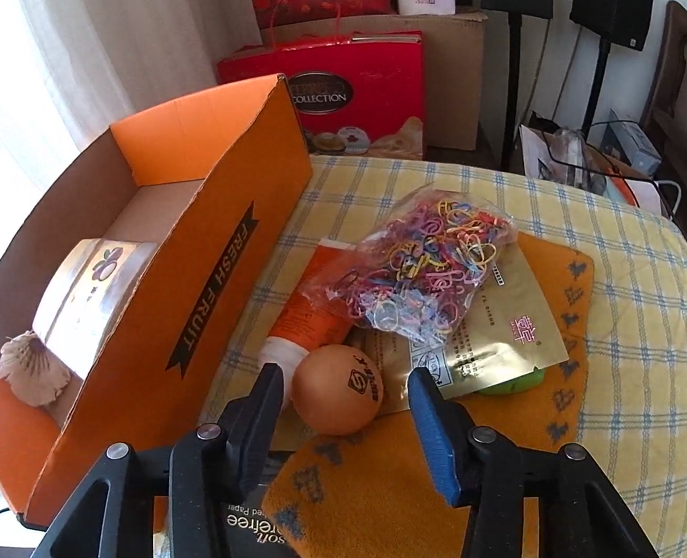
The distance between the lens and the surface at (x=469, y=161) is 53.4 centimetres.
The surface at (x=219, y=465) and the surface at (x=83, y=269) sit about 17.5 centimetres from each other.
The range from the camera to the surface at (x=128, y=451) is 6.1 centimetres.
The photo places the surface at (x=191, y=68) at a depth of 31.6 centimetres.
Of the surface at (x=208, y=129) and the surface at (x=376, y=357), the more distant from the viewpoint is the surface at (x=208, y=129).
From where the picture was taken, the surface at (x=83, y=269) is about 15.9 centimetres away.
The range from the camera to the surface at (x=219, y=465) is 6.6 centimetres.
